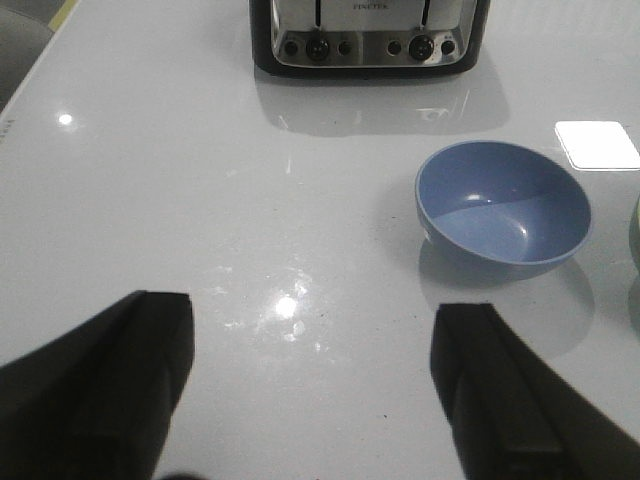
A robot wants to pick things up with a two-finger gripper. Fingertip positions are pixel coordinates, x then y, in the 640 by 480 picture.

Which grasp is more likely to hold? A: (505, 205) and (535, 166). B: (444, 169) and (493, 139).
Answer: A

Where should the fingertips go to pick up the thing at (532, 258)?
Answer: [[519, 247], [596, 288]]

